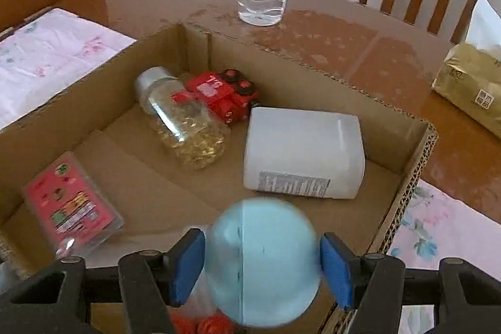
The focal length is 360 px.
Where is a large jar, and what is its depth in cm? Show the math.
Location: (188, 128)
Opposite edges: (159, 135), (196, 99)
Apparent size = √((196 − 159)² + (135 − 99)²) = 52 px
Actual size ≈ 4.1 cm
Distance from the camera = focal length × actual size / apparent size = 360 × 4.1 / 52 = 28.4 cm
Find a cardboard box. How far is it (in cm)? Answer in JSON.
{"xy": [97, 120], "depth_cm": 28.6}
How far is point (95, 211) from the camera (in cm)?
22.9
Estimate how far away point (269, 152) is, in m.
0.243
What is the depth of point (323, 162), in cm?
24.0
